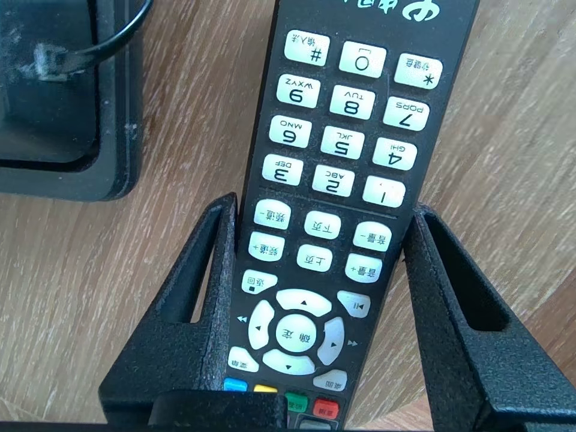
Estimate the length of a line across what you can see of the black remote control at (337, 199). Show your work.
Real size ≈ 4.7 cm
Edges: (248, 172), (409, 221)
Size in the image = sqrt((409 - 248)^2 + (221 - 172)^2) = 168 px
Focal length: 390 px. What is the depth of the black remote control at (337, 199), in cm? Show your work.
Distance from the camera = focal length * real size / size in the image = 390 * 4.7 / 168 = 10.9 cm
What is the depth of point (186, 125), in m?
0.149
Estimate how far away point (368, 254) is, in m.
0.110
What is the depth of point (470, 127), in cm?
12.8
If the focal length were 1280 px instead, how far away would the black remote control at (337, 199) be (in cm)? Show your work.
Distance from the camera = focal length * real size / size in the image = 1280 * 4.7 / 168 = 35.8 cm
